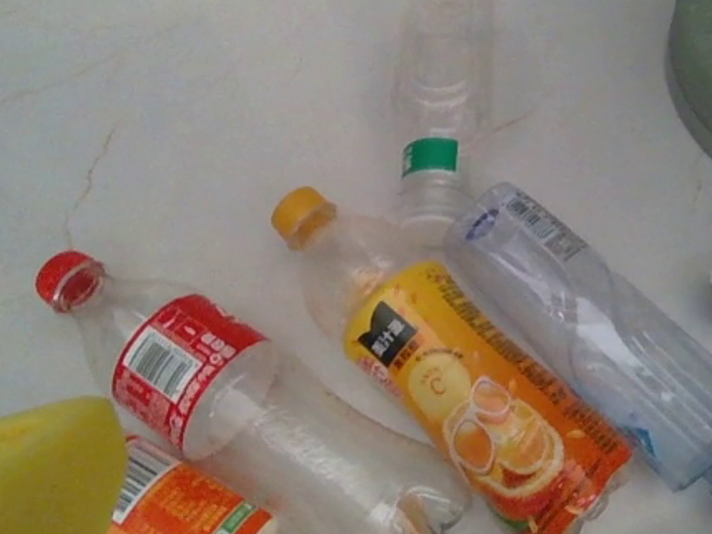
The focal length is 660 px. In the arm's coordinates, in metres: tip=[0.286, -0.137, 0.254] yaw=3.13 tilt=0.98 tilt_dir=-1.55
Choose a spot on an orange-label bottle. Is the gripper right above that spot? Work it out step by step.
Orange-label bottle: pixel (538, 453)
Spot straight below the gripper: (480, 525)
Error right in the picture ~ 0.025 m
Error up in the picture ~ 0.022 m
Picture right, in the arm's axes = (cos(yaw), sin(yaw)) = (cos(3.13), sin(3.13)) = (-1.000, 0.012)
Picture up, in the arm's axes = (-sin(yaw), cos(yaw)) = (-0.012, -1.000)
Move = error right * picture right + error up * picture up = 0.025 * (-1.000, 0.012) + 0.022 * (-0.012, -1.000) = (-0.025, -0.022) m
Target = tip + move = (0.286, -0.137) + (-0.025, -0.022) = (0.261, -0.159) m
Length of the move = sqrt((-0.025)**2 + (-0.022)**2) = 0.033 m
Lined up (within 0.02 m)? 0.033 >= 0.02, so no
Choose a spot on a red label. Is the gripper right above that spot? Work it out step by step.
Red label: pixel (190, 340)
Spot straight below the gripper: (480, 525)
Error right in the picture ~ -0.125 m
Error up in the picture ~ 0.073 m
Picture right, in the arm's axes = (cos(yaw), sin(yaw)) = (cos(3.13), sin(3.13)) = (-1.000, 0.012)
Picture up, in the arm's axes = (-sin(yaw), cos(yaw)) = (-0.012, -1.000)
Move = error right * picture right + error up * picture up = -0.125 * (-1.000, 0.012) + 0.073 * (-0.012, -1.000) = (0.124, -0.074) m
Target = tip + move = (0.286, -0.137) + (0.124, -0.074) = (0.410, -0.211) m
Length of the move = sqrt(0.124**2 + (-0.074)**2) = 0.144 m
Lined up (within 0.02 m)? 0.144 >= 0.02, so no
